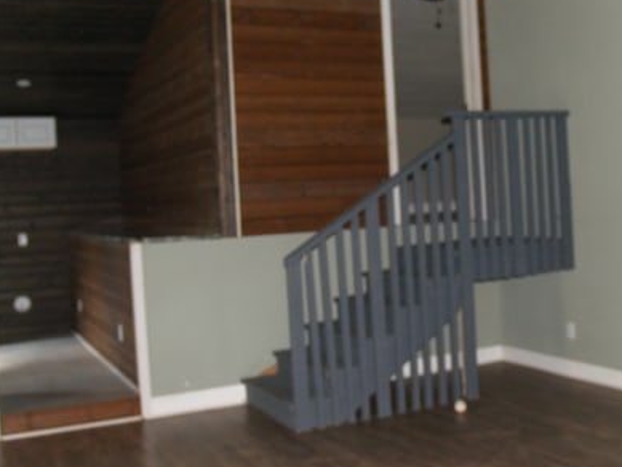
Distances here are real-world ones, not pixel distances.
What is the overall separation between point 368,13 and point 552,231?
2.16m

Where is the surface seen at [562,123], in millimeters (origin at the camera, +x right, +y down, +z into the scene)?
(1807, -788, 5790)

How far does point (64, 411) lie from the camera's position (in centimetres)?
549

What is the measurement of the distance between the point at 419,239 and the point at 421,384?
1270 millimetres

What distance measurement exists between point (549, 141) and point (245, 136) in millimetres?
2167

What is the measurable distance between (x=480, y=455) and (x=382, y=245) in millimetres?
2264

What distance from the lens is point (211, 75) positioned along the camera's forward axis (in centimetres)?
593

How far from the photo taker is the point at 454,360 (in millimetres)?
5339

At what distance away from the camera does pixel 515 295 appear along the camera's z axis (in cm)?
653

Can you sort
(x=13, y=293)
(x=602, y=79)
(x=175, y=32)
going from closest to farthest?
(x=602, y=79) → (x=175, y=32) → (x=13, y=293)

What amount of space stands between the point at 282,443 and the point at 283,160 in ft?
6.98

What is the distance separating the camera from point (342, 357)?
513 centimetres

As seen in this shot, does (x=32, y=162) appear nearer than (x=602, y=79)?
No

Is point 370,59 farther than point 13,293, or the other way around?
point 13,293

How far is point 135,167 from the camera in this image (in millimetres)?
8626

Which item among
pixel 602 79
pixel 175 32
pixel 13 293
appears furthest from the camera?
pixel 13 293

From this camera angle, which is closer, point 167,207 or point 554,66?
point 554,66

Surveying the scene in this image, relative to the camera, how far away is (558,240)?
5.77 m

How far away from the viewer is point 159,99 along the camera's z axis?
738 centimetres

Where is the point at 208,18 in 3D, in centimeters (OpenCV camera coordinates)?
(-73, -154, 593)

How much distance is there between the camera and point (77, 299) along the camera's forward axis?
8.91m

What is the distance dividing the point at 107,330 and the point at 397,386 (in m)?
2.83

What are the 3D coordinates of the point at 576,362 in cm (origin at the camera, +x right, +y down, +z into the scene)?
(193, 94, 590)
